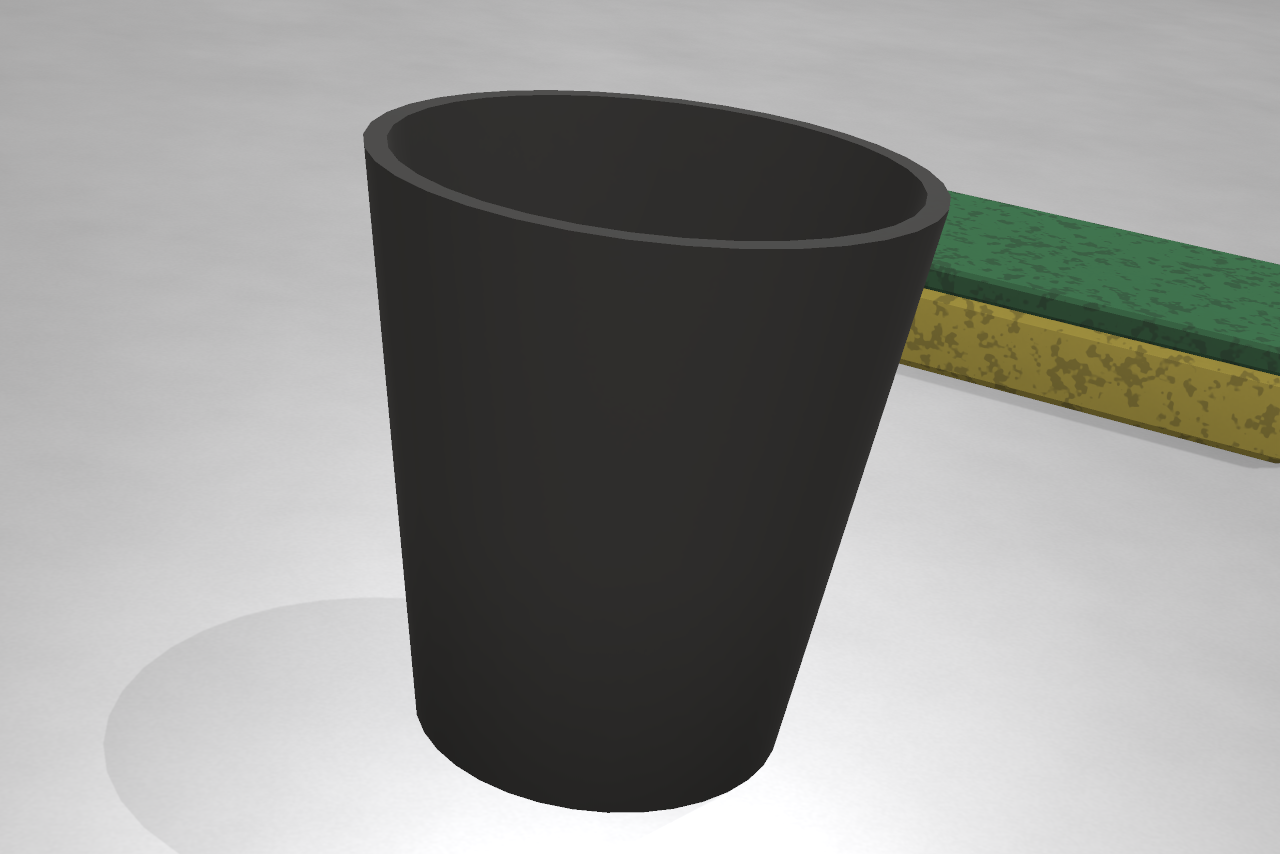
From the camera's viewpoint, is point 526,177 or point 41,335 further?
point 41,335

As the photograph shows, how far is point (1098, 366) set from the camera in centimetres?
39.7

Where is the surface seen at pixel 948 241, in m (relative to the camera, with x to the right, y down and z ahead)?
(0.073, -0.044, 0.427)

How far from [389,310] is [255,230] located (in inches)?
9.70

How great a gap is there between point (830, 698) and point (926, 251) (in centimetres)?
8.3

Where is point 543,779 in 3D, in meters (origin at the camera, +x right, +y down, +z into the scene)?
(-0.013, 0.047, 0.241)

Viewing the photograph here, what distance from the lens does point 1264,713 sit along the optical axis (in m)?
0.287

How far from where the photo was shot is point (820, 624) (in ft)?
0.979

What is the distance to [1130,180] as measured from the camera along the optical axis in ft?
2.025

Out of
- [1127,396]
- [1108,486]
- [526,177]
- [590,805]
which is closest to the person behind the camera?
[590,805]

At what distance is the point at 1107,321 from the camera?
39.3cm

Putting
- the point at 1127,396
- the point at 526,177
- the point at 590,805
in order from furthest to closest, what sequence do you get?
the point at 1127,396 → the point at 526,177 → the point at 590,805

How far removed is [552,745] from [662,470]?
1.77 inches

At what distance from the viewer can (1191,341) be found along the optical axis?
1.265 feet

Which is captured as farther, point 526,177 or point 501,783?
point 526,177

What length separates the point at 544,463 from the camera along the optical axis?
0.713 feet

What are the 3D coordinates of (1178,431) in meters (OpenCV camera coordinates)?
(0.116, 0.001, 0.393)

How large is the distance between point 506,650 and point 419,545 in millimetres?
19

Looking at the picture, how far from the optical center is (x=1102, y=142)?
669mm

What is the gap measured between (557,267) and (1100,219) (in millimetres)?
393

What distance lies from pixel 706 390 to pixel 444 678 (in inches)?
2.40

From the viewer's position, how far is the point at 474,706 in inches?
9.49

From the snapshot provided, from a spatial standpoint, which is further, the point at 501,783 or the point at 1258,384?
the point at 1258,384
